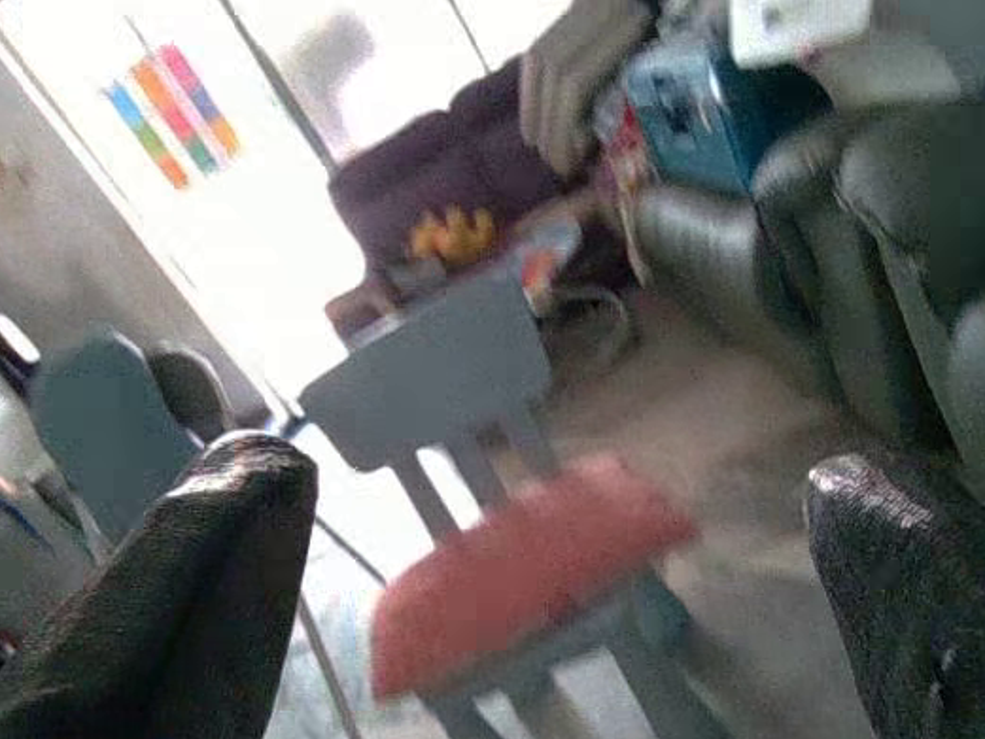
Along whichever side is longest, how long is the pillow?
about 40.5 centimeters
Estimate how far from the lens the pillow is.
about 90.9 centimeters
